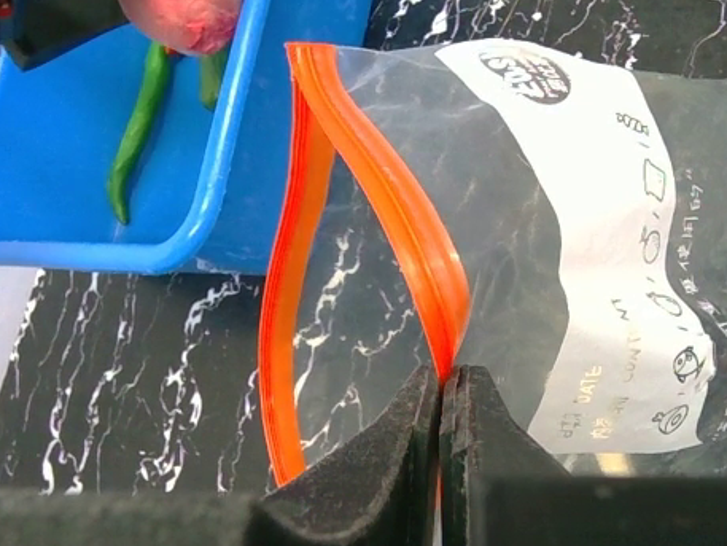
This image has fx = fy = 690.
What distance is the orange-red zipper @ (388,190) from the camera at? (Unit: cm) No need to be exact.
About 14 centimeters.
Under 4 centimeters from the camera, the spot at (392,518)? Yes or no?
No.
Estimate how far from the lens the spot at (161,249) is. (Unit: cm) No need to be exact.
About 41 centimeters.
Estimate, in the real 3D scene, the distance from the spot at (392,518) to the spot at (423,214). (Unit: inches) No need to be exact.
About 3 inches.
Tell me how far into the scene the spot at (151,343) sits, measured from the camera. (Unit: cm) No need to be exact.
About 60 centimeters.
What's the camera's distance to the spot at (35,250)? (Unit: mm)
About 493 millimeters.
